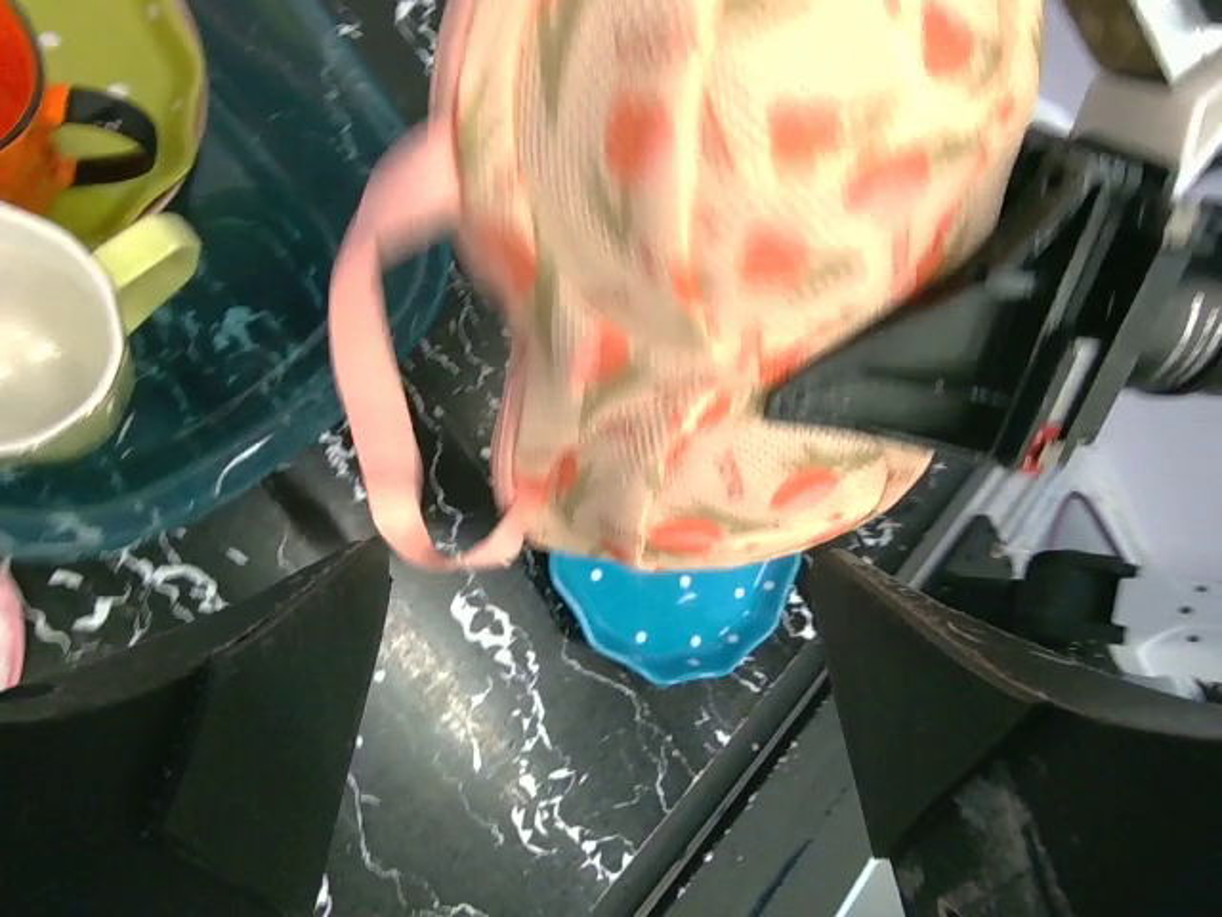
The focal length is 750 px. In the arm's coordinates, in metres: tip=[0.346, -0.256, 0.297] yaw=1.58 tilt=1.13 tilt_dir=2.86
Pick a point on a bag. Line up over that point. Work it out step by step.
Bag: pixel (745, 190)
Going straight down, the gripper lands at: (321, 581)
Offset right in the image ≈ 0.046 m
Offset up in the image ≈ 0.100 m
Image right, in the arm's axes = (cos(yaw), sin(yaw)) = (cos(1.58), sin(1.58)) = (-0.009, 1.000)
Image up, in the arm's axes = (-sin(yaw), cos(yaw)) = (-1.000, -0.009)
Move = offset right × image right + offset up × image up = 0.046 × (-0.009, 1.000) + 0.100 × (-1.000, -0.009) = (-0.100, 0.045) m
Goal = tip + move = (0.346, -0.256) + (-0.100, 0.045) = (0.246, -0.211) m
Length of the move = √((-0.100)² + 0.045²) = 0.110 m
Lined up already (within 0.02 m)? 0.110 ≥ 0.02, so no
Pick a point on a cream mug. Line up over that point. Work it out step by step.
Cream mug: pixel (73, 300)
Going straight down, the gripper lands at: (321, 581)
Offset right in the image ≈ -0.109 m
Offset up in the image ≈ 0.088 m
Image right, in the arm's axes = (cos(yaw), sin(yaw)) = (cos(1.58), sin(1.58)) = (-0.009, 1.000)
Image up, in the arm's axes = (-sin(yaw), cos(yaw)) = (-1.000, -0.009)
Move = offset right × image right + offset up × image up = -0.109 × (-0.009, 1.000) + 0.088 × (-1.000, -0.009) = (-0.087, -0.110) m
Goal = tip + move = (0.346, -0.256) + (-0.087, -0.110) = (0.259, -0.366) m
Length of the move = √((-0.087)² + (-0.110)²) = 0.140 m
Lined up already (within 0.02 m)? 0.140 ≥ 0.02, so no
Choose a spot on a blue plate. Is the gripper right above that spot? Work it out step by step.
Blue plate: pixel (676, 625)
Going straight down, the gripper lands at: (321, 581)
Offset right in the image ≈ 0.219 m
Offset up in the image ≈ -0.023 m
Image right, in the arm's axes = (cos(yaw), sin(yaw)) = (cos(1.58), sin(1.58)) = (-0.009, 1.000)
Image up, in the arm's axes = (-sin(yaw), cos(yaw)) = (-1.000, -0.009)
Move = offset right × image right + offset up × image up = 0.219 × (-0.009, 1.000) + (-0.023) × (-1.000, -0.009) = (0.021, 0.219) m
Goal = tip + move = (0.346, -0.256) + (0.021, 0.219) = (0.367, -0.037) m
Length of the move = √(0.021² + 0.219²) = 0.220 m
Lined up (within 0.02 m)? 0.220 ≥ 0.02, so no
